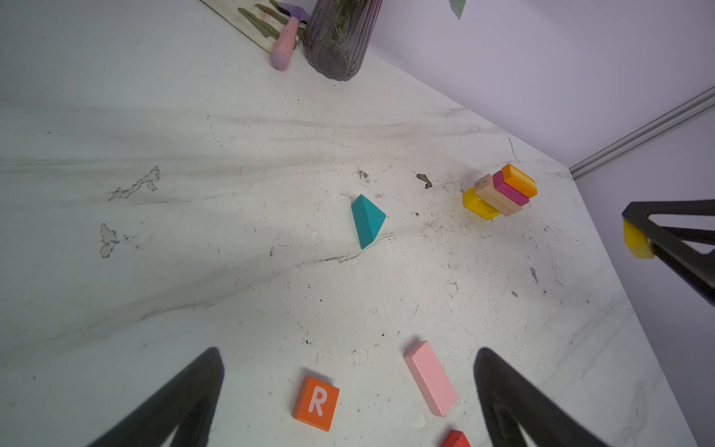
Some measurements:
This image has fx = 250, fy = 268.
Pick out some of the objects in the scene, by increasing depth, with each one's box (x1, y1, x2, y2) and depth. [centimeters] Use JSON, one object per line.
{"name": "orange block", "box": [292, 376, 339, 431], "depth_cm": 20.8}
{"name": "pink rectangular block", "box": [404, 341, 458, 417], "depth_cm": 26.0}
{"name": "teal triangular block", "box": [351, 194, 386, 248], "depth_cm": 29.7}
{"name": "pink handled hammer", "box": [270, 3, 310, 70], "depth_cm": 35.5}
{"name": "pink rectangular block", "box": [493, 170, 529, 206], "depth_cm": 39.0}
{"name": "glass vase", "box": [304, 0, 382, 80], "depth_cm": 39.5}
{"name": "beige wooden block", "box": [474, 174, 522, 216], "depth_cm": 40.4}

